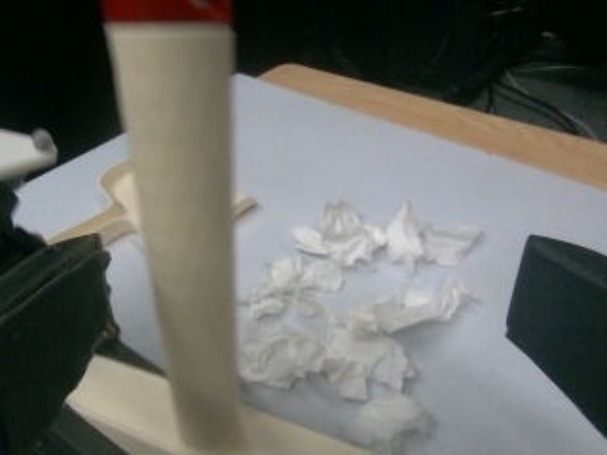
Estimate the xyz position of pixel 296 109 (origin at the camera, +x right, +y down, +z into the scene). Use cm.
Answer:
(-0.9, -15.0, 52.3)

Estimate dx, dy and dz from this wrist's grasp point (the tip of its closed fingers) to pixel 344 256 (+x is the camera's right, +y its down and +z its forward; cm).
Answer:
(3.2, 1.6, 20.8)

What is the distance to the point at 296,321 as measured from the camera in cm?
29.1

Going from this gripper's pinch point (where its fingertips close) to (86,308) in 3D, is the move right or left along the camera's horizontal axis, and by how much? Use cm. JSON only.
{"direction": "left", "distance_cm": 3.8}

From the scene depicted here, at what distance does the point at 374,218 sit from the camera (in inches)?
14.21

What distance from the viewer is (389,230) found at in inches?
13.06

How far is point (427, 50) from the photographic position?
154.1cm

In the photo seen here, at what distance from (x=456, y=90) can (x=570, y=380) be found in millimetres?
1726

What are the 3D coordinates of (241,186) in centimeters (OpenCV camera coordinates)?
(-6.4, -4.2, 41.9)

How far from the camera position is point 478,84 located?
66.10 inches

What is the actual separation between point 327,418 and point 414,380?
0.06 meters

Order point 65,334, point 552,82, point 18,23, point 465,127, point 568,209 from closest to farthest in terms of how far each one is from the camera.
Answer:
1. point 65,334
2. point 568,209
3. point 465,127
4. point 18,23
5. point 552,82

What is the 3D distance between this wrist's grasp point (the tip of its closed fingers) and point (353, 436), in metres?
0.16

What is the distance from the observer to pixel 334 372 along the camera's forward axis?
25.1 centimetres

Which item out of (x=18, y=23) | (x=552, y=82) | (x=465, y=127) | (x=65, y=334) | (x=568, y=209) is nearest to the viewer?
(x=65, y=334)

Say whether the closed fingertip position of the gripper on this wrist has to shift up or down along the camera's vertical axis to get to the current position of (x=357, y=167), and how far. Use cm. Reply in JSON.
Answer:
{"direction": "up", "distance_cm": 6.6}

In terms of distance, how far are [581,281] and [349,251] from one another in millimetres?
244

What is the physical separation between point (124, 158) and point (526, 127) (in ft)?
1.52

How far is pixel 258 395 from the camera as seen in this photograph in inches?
10.08

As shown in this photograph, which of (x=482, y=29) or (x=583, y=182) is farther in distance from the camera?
(x=482, y=29)

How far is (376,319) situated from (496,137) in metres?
0.29

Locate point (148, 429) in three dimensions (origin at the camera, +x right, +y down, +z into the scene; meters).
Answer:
(-0.060, 0.078, 0.154)

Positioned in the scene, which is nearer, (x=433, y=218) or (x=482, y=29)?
(x=433, y=218)

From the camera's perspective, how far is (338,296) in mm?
304

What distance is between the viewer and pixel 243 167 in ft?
1.46

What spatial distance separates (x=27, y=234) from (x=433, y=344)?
238mm

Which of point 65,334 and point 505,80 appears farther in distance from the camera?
point 505,80
